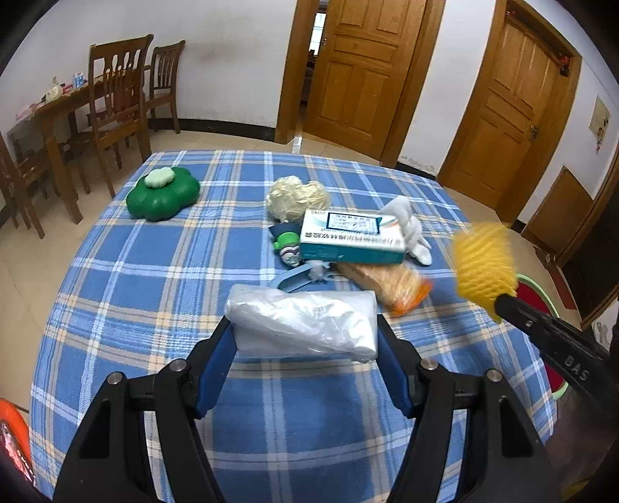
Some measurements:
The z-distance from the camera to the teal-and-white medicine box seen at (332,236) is 195mm.
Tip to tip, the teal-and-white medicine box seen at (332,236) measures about 89mm.
